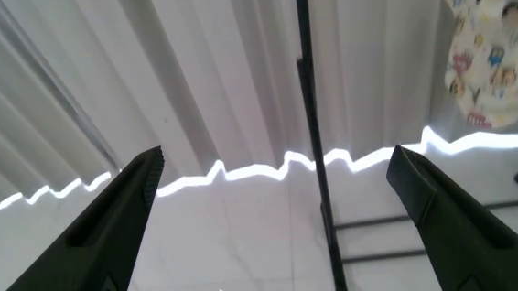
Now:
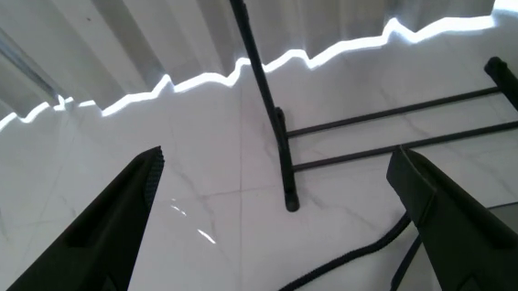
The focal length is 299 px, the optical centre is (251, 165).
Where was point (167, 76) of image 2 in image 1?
[219, 162]
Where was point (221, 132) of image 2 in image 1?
[272, 218]
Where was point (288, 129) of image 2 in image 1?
[335, 222]
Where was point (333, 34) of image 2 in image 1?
[377, 139]
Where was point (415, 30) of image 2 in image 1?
[449, 141]
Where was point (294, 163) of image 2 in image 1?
[342, 255]
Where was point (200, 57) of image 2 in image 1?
[253, 149]
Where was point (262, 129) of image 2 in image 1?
[310, 219]
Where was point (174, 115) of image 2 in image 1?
[227, 197]
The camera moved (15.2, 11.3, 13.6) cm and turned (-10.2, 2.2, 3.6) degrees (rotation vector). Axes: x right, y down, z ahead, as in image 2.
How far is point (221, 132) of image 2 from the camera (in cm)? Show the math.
Match in image 1: (272, 218)
Lens distortion: small
Without the rotation = (272, 218) rotated by (10.2, -2.2, -3.6) degrees = (262, 163)
Parallax in x = 262 - 221 = 41 px
Pixels from centre = 262 - 251 = 11 px
Depth = (focal length × move right - pixels from centre × move ahead) / parallax = (299 × 15.2 - 11 × 13.6) / 41 = (4544.8 - 149.6) / 41 = 4395.2 / 41 = 107.2 cm
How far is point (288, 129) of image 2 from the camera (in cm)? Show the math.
Match in image 1: (335, 222)
Lens distortion: small
Without the rotation = (335, 222) rotated by (10.2, -2.2, -3.6) degrees = (323, 163)
Parallax in x = 323 - 288 = 35 px
Pixels from centre = 323 - 251 = 72 px
Depth = (focal length × move right - pixels from centre × move ahead) / parallax = (299 × 15.2 - 72 × 13.6) / 35 = (4544.8 - 979.2) / 35 = 3565.6 / 35 = 101.9 cm
